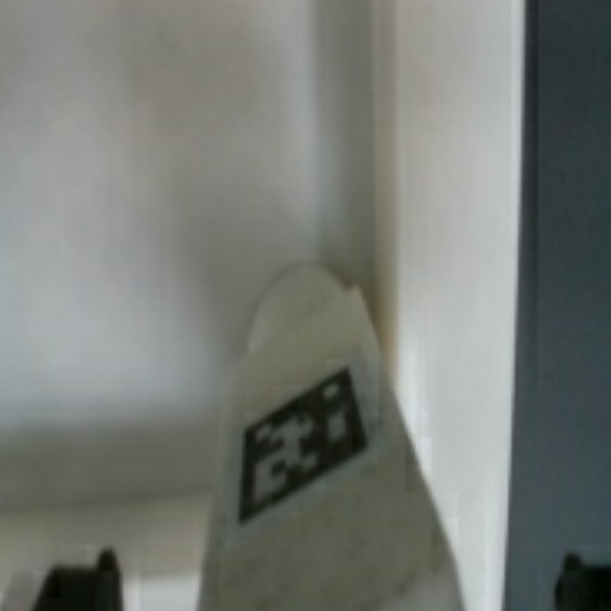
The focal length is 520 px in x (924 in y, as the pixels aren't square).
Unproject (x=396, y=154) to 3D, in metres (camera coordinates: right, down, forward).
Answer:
(0.019, -0.018, 0.112)

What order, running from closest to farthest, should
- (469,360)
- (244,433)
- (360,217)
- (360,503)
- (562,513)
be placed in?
(360,503) → (244,433) → (469,360) → (360,217) → (562,513)

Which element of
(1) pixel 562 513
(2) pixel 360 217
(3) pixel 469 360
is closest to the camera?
(3) pixel 469 360

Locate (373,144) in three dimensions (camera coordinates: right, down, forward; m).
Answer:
(0.017, -0.023, 0.135)

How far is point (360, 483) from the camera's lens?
7.5 cm

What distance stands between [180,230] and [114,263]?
0.018 meters

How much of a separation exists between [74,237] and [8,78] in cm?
2.6

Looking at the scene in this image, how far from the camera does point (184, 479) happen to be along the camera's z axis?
142 mm

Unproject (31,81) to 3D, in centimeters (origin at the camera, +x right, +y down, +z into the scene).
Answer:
(-6.6, -3.0, 12.8)

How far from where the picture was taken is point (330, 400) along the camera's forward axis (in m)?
0.093

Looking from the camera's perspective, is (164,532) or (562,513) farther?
(562,513)

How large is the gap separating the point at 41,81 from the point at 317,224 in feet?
0.229

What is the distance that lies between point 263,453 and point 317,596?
2.8 centimetres

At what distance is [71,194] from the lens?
132 millimetres

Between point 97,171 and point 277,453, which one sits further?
point 97,171

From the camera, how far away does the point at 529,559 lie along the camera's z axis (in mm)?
159

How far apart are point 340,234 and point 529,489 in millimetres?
73

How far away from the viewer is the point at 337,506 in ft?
0.240

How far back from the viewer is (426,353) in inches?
4.61

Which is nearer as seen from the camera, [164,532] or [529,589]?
[164,532]

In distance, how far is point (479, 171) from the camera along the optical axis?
0.111m

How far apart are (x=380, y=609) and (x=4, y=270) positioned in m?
0.115

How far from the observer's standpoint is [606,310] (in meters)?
0.149
